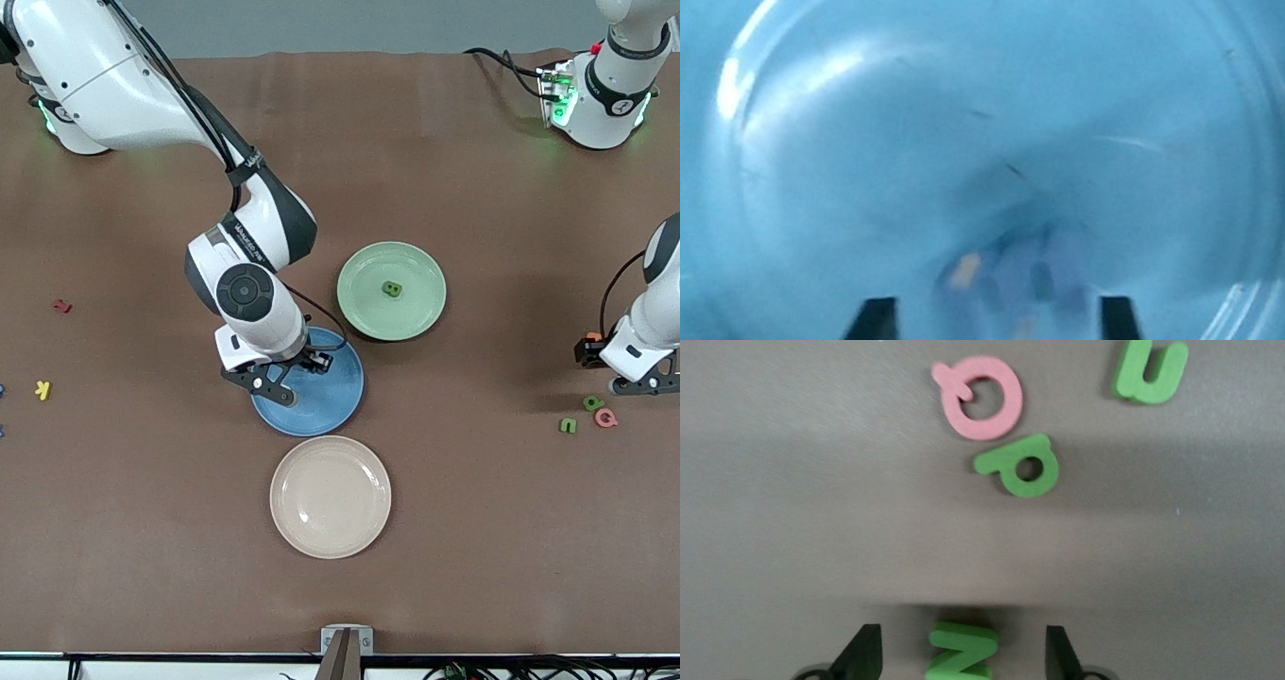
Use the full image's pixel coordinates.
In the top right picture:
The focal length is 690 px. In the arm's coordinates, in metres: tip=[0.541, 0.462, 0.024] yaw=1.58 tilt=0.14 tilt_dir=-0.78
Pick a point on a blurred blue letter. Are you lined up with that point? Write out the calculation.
Blurred blue letter: pixel (1011, 298)
Going straight down, the gripper lands at: (1008, 286)
Error right in the picture ~ 0.001 m
Error up in the picture ~ -0.004 m
Picture right, in the arm's axes = (cos(yaw), sin(yaw)) = (cos(1.58), sin(1.58)) = (-0.009, 1.000)
Picture up, in the arm's axes = (-sin(yaw), cos(yaw)) = (-1.000, -0.009)
Move = error right * picture right + error up * picture up = 0.001 * (-0.009, 1.000) + (-0.004) * (-1.000, -0.009) = (0.004, 0.001) m
Goal = tip + move = (0.541, 0.462) + (0.004, 0.001) = (0.545, 0.463) m
Distance to move = sqrt(0.004**2 + 0.001**2) = 0.004 m
Lined up (within 0.02 m)? 0.004 < 0.02, so yes
